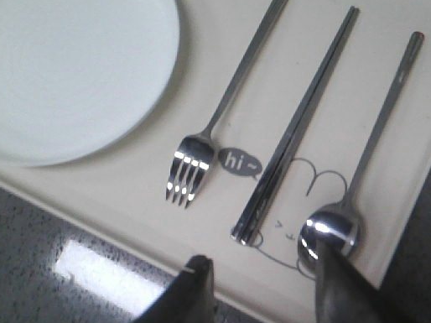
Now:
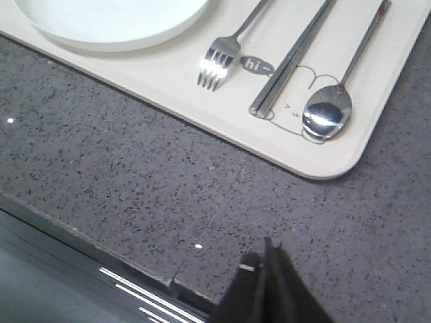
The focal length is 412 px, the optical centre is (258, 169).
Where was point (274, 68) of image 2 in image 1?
[262, 166]
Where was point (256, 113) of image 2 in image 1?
[239, 240]
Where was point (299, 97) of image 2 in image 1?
[295, 210]
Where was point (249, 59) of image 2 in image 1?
[230, 152]
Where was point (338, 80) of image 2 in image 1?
[346, 180]
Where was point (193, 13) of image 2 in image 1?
[151, 105]
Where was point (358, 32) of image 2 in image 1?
[374, 93]
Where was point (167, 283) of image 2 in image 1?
out of view
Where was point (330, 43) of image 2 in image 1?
[336, 115]
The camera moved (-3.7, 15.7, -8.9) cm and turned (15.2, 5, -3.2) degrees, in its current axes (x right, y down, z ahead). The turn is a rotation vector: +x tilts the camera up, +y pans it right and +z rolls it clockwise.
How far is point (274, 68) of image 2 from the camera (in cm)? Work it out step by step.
In image 1: (262, 166)
Lens distortion: small
Corrected for the turn = (262, 166) rotated by (-15.2, -5, 3.2) degrees = (222, 277)
Shift in y = 277 - 68 = 209 px
Pixels from centre = 277 - 169 = 108 px
Depth = (focal length · move down - pixels from centre · move ahead) / shift = (412 · 15.7 - 108 · (-8.9)) / 209 = (6468.4 - (-961.2)) / 209 = 7429.6 / 209 = 35.5 cm
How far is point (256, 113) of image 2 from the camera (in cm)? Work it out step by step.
In image 1: (239, 240)
Lens distortion: small
Corrected for the turn = (239, 240) rotated by (-15.2, -5, 3.2) degrees = (192, 360)
Shift in y = 360 - 113 = 247 px
Pixels from centre = 360 - 169 = 191 px
Depth = (focal length · move down - pixels from centre · move ahead) / shift = (412 · 15.7 - 191 · (-8.9)) / 247 = (6468.4 - (-1699.9)) / 247 = 8168.3 / 247 = 33.1 cm
